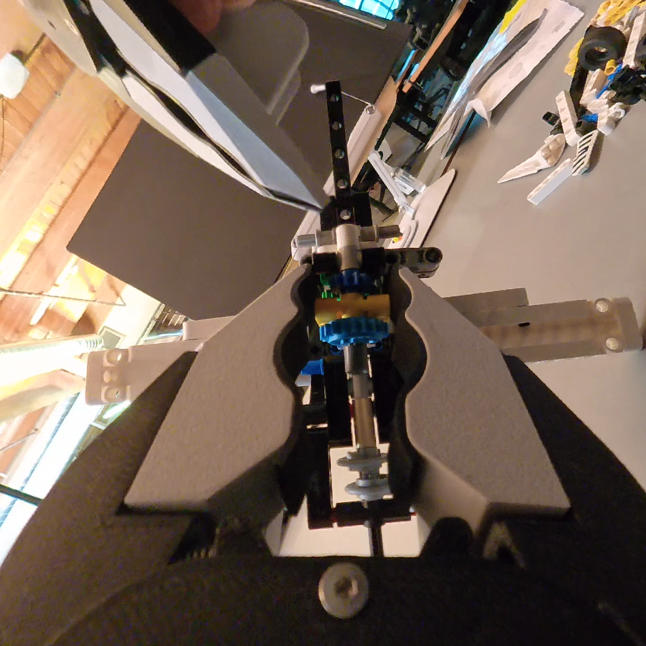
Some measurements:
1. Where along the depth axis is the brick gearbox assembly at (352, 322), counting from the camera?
Around 12.5 centimeters
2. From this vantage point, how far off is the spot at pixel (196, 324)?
Around 18.5 centimeters
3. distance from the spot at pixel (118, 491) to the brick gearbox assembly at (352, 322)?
Around 7.5 centimeters
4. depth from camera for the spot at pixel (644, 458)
Around 14.2 centimeters
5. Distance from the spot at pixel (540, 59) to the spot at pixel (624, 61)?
Around 20.5 centimeters
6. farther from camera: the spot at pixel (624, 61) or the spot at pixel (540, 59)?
The spot at pixel (540, 59)
